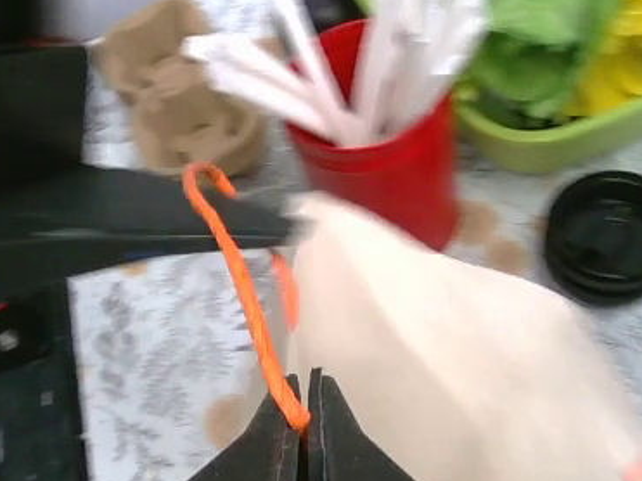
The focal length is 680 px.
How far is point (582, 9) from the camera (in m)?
0.414
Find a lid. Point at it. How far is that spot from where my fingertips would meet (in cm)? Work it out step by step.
Where the fingertips would meet: at (307, 391), depth ~ 14.9 cm
Lid: at (615, 222), depth ~ 46.4 cm
Forward = object depth - fingertip depth = 46.4 - 14.9 = 31.5 cm
Right of the fingertips ~ 20.8 cm
Down from the fingertips ~ -7.5 cm
Straight-line distance = sqrt(forward**2 + right**2 + down**2) = sqrt(31.5**2 + 20.8**2 + (-7.5)**2) = 38.5 cm
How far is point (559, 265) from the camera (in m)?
0.456
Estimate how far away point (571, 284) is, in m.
0.457
